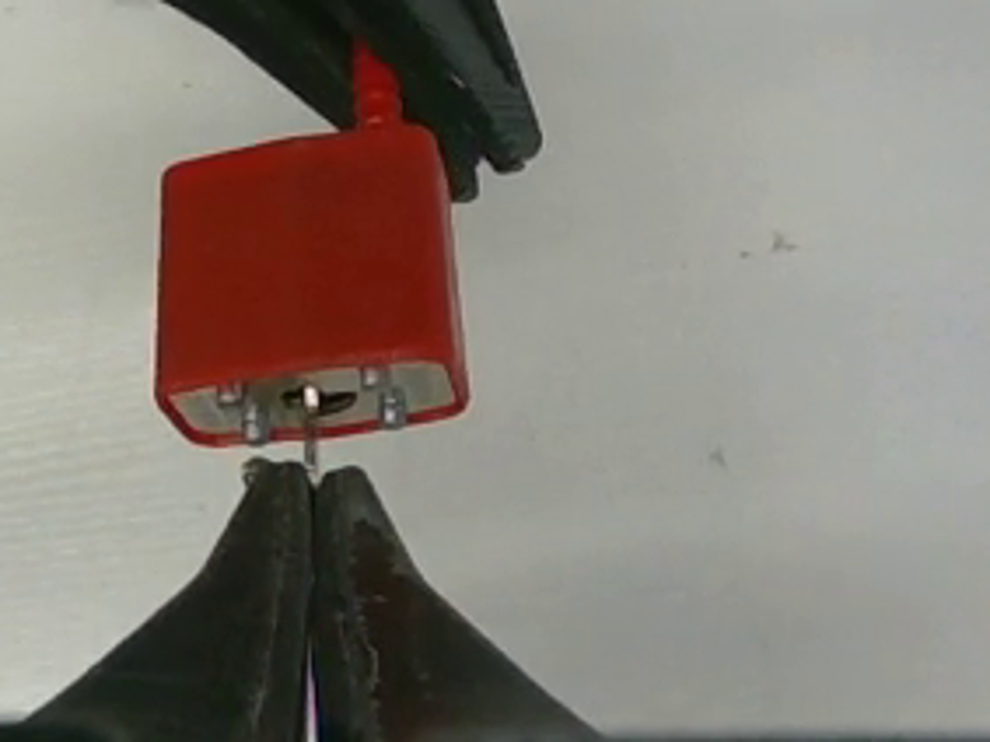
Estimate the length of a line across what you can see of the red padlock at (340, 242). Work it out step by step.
Actual span ≈ 3.2 cm
Opposite edges: (162, 260), (448, 232)
Span in the image = √((448 − 162)² + (260 − 232)²) = 287 px
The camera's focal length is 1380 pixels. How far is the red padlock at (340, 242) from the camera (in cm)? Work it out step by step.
Depth = focal length × actual span / span in the image = 1380 × 3.2 / 287 = 15.4 cm
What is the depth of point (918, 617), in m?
0.334
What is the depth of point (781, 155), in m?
0.371
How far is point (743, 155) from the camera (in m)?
0.371
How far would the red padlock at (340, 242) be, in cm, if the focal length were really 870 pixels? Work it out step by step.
Depth = focal length × actual span / span in the image = 870 × 3.2 / 287 = 9.7 cm
